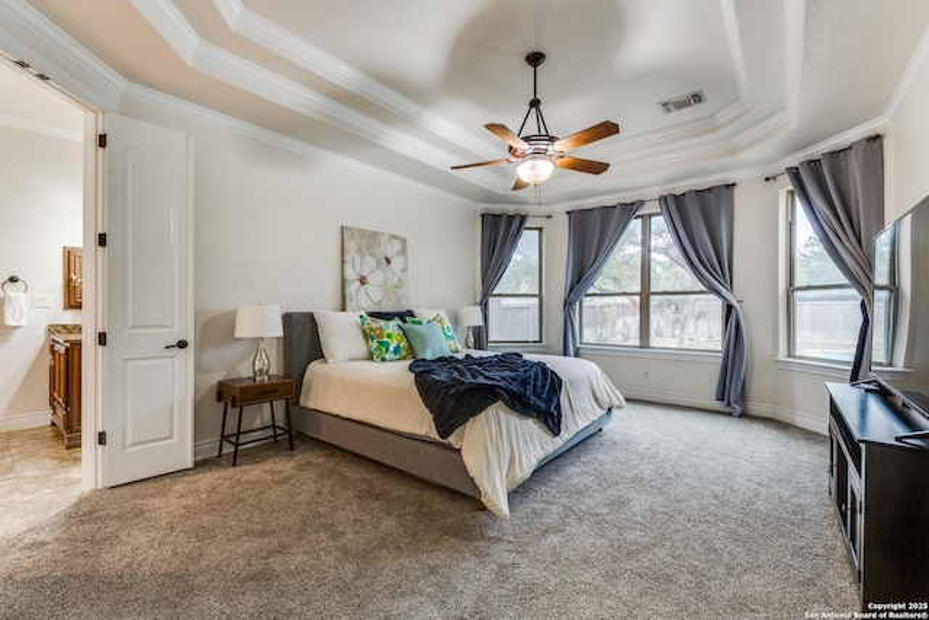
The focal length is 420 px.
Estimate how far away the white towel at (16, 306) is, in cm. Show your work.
Edges: (15, 290), (15, 327)
Physical size ~ 33.1 cm
Size in pixels = 327 - 290 = 37 px
Distance from the camera = focal length * physical size / size in pixels = 420 * 33.1 / 37 = 375.7 cm
